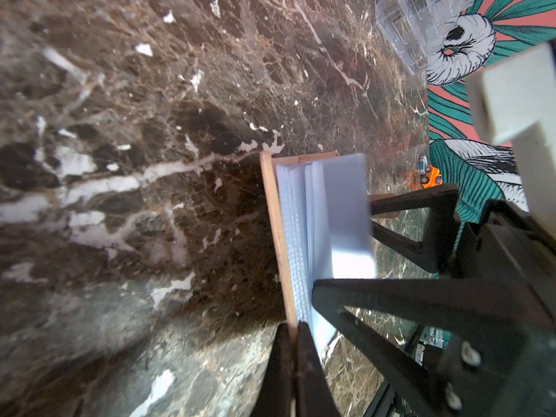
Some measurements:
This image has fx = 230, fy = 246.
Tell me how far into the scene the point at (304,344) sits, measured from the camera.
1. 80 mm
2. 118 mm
1
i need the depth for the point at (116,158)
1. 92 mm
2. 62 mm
1
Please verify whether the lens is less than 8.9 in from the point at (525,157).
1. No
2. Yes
2
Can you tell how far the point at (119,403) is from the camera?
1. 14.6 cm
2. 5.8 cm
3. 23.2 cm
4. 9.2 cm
4
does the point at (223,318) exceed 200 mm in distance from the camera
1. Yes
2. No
2
